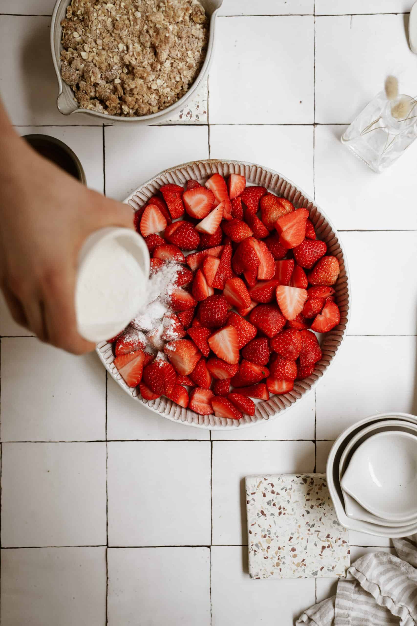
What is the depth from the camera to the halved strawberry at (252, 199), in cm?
69.4
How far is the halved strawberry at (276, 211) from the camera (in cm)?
68.9
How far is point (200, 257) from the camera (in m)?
0.695
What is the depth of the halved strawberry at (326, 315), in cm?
68.8
